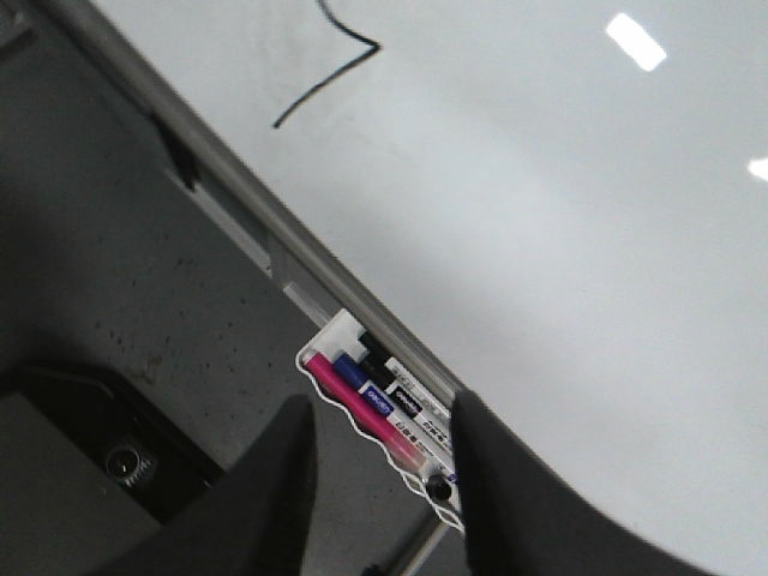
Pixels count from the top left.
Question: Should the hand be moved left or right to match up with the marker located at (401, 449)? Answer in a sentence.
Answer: With respect to the fingers, the marker located at (401, 449) is located on the right.

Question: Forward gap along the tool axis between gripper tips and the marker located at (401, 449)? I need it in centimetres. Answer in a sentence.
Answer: The axial distance from the jaws to the marker located at (401, 449) is 30.1 centimetres.

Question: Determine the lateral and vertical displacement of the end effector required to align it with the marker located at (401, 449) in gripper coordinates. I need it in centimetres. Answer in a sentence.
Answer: It's 1.4 centimetres right and 23.0 centimetres down in the gripper's frame.

